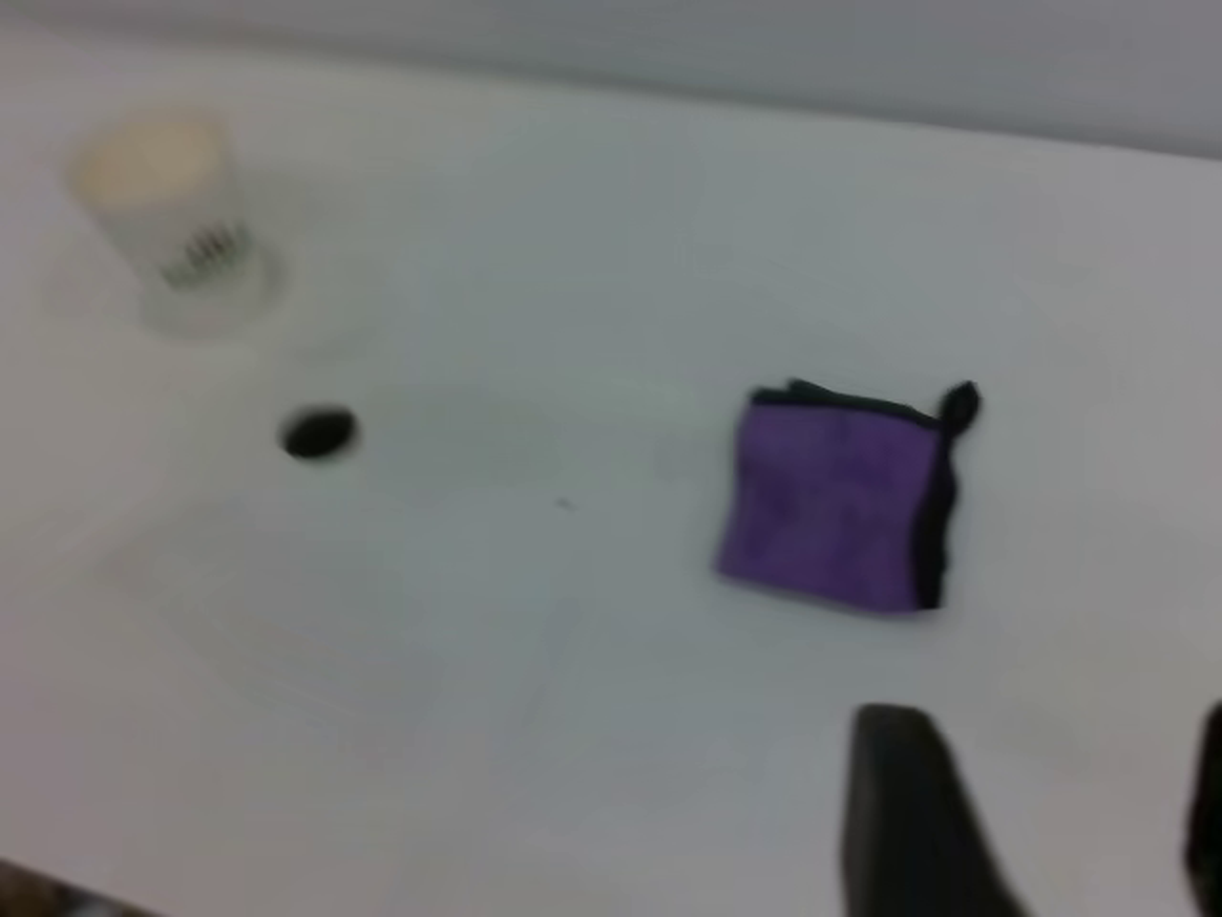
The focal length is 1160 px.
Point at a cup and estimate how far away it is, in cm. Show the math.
Position in the image: (155, 180)
Edge pixels: (135, 116), (197, 329)
Size in pixels = sqrt((197 - 135)^2 + (329 - 116)^2) = 222 px
True size: about 12.5 cm
Depth = focal length * true size / size in pixels = 1160 * 12.5 / 222 = 65.3 cm
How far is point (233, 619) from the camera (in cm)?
58.5
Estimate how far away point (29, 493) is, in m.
0.65
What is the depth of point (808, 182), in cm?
73.1
